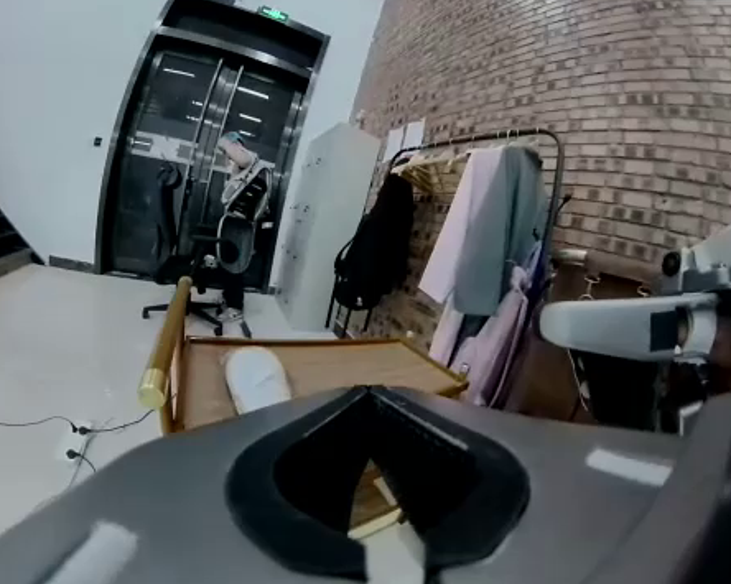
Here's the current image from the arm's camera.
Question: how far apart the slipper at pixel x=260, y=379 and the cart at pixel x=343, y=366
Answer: roughly 232 mm

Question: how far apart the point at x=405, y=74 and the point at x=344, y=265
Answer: roughly 1832 mm

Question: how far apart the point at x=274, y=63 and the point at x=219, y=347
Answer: roughly 3072 mm

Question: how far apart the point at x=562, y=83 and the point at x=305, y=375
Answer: roughly 1541 mm

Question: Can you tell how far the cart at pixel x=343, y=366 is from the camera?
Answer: roughly 604 mm

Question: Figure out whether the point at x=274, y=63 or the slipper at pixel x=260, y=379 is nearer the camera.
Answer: the slipper at pixel x=260, y=379

